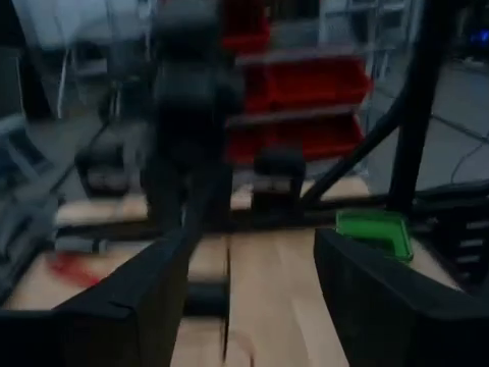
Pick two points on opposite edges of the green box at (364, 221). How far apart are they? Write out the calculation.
Actual size ≈ 12.6 cm
Opposite edges: (339, 210), (411, 242)
Size in pixels = √((411 − 339)² + (242 − 210)²) = 79 px
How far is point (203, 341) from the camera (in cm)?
45.1
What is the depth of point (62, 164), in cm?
313.9
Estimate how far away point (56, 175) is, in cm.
294.1
